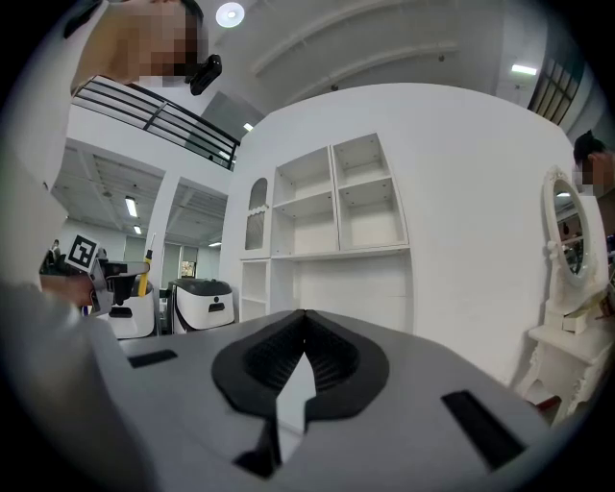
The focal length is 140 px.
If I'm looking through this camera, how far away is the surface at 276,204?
That's 90.8 centimeters.
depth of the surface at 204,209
Looks like 268.7 centimeters.
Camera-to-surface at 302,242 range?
Roughly 101.9 centimeters.
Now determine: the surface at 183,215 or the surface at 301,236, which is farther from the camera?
That's the surface at 183,215.
